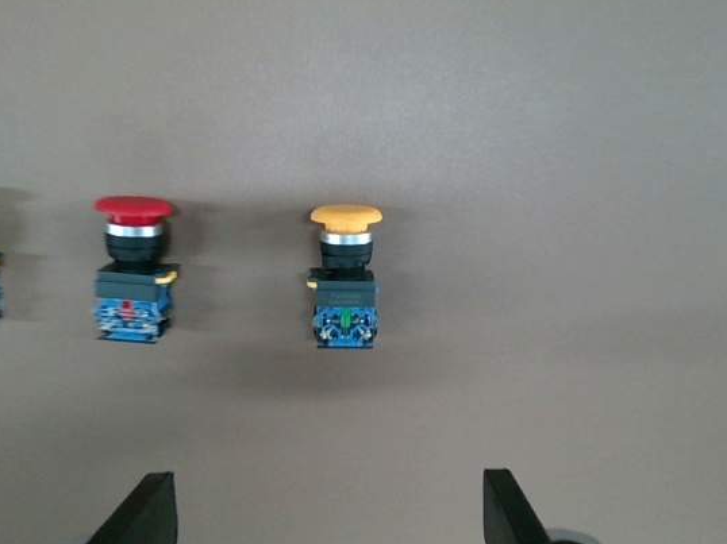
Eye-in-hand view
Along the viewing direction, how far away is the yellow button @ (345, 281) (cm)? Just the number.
29.0
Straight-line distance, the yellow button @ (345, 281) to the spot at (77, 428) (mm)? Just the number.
201
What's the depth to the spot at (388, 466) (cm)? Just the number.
34.5
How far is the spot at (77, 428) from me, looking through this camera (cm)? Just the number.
32.9
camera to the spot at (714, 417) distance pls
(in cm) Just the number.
35.0
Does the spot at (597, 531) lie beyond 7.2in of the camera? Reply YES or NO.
YES
